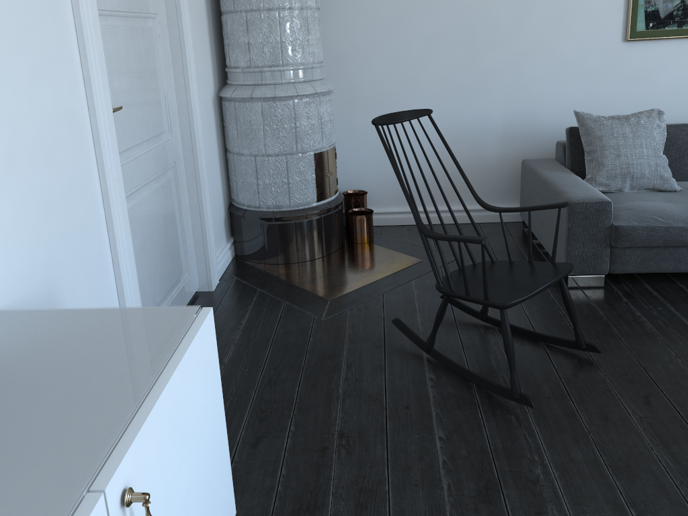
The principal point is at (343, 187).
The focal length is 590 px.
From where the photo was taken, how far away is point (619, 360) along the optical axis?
2443 mm

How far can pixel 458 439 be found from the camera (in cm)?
203

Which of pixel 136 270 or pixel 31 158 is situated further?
pixel 136 270

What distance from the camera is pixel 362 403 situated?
225cm

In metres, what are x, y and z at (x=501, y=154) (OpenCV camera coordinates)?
(1.09, -0.23, 4.10)

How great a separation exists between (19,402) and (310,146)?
25.2 feet

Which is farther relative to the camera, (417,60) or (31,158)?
(417,60)

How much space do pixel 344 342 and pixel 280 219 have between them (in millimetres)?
1090

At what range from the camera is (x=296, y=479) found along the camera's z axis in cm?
188

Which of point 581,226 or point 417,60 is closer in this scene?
point 581,226

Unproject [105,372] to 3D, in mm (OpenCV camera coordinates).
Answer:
(-3760, 2922, 9340)

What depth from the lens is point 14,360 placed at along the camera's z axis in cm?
902

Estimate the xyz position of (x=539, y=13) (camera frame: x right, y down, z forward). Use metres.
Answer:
(1.28, -1.13, 3.85)

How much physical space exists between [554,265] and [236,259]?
2.04 metres

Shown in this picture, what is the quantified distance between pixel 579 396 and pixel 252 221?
2.09 m

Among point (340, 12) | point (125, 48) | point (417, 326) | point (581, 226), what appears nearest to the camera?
point (125, 48)

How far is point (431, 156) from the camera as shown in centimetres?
414

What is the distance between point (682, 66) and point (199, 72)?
3091 mm

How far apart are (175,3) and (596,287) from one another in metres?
2.60

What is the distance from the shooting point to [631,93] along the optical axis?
3.95 meters

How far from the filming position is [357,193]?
13.7ft

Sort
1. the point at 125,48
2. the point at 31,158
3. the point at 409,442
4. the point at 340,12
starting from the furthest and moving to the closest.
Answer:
the point at 340,12, the point at 125,48, the point at 409,442, the point at 31,158

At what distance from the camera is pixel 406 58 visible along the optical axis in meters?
3.97
